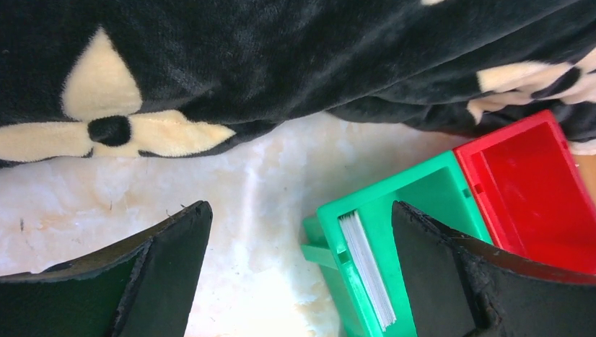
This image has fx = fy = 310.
Prompt: Which is closest to the camera between the point at x=292, y=247 and the point at x=105, y=154?
Response: The point at x=105, y=154.

Prompt: What's the camera depth reading for the point at x=433, y=278? Round it.
Response: 4 inches.

Prompt: What's the depth to the point at x=392, y=157? Round it.
Response: 12 inches.

Prompt: What distance is the point at x=261, y=114 from the camera at? Round it.
Response: 8 inches.

Prompt: Distance of the point at x=206, y=322 relative to the point at x=434, y=141? Round it.
Response: 11 inches.

